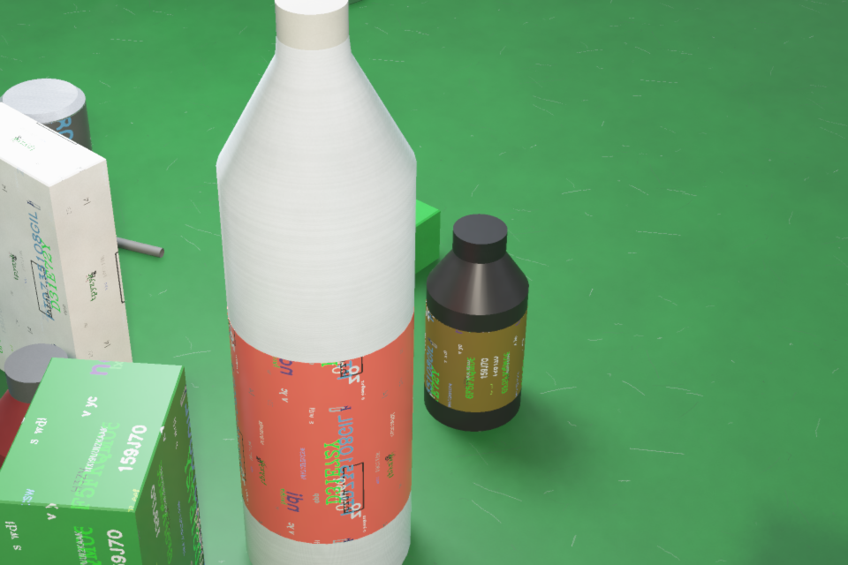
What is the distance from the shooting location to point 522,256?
989 millimetres

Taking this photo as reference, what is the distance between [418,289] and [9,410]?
0.329m

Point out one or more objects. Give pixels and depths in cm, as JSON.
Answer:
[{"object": "box", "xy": [57, 246], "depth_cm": 76.3}]

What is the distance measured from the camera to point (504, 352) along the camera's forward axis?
815mm

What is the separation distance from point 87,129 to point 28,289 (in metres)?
0.133

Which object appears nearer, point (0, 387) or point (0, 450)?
point (0, 450)

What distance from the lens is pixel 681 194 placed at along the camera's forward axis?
3.466 feet

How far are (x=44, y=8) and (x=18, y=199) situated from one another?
57.1 centimetres

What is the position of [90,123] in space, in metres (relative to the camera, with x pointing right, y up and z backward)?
(-0.259, 0.124, -1.126)

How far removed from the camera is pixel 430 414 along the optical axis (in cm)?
85.5

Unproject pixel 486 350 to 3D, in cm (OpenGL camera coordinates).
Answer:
(3.5, -3.8, -80.9)

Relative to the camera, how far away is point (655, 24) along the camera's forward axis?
1.285 metres

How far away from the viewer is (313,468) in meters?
0.685

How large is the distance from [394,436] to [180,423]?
110 millimetres

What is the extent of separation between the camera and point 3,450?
69.7 cm

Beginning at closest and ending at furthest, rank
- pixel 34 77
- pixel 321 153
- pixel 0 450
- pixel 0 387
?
pixel 321 153, pixel 0 450, pixel 0 387, pixel 34 77

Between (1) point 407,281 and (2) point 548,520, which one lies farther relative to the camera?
(2) point 548,520

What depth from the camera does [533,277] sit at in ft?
3.180
